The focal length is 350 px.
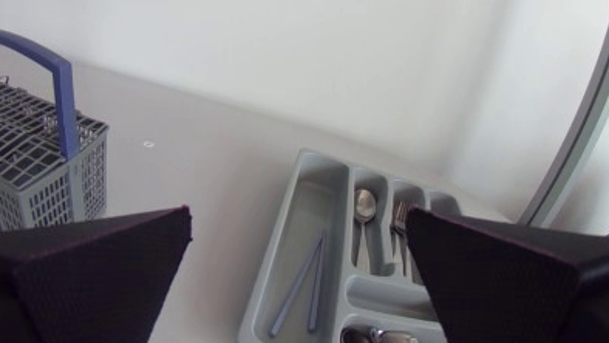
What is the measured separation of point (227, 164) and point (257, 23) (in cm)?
33.9

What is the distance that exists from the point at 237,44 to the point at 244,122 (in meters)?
0.181

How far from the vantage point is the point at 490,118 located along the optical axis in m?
0.784

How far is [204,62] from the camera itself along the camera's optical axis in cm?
76.2

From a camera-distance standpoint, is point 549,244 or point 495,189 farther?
point 495,189

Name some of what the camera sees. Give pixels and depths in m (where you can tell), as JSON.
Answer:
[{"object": "basket", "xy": [17, 152], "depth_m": 0.249}, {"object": "tray", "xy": [291, 200]}]

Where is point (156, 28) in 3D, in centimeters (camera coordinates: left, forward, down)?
(34.9, 72.4, -32.7)

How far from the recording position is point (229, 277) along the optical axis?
378mm

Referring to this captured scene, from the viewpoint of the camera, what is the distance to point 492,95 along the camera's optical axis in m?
0.754

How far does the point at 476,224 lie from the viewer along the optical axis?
7.4 cm

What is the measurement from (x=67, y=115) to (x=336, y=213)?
378 mm

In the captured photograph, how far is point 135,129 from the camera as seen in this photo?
0.576 metres

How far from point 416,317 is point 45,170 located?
0.414 m

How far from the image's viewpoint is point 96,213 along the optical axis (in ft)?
1.243

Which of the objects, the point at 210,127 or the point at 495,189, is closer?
the point at 210,127

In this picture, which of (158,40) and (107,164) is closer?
(107,164)

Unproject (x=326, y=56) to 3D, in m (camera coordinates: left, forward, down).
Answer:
(-0.050, 0.740, -0.251)

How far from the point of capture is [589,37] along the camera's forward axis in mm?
651
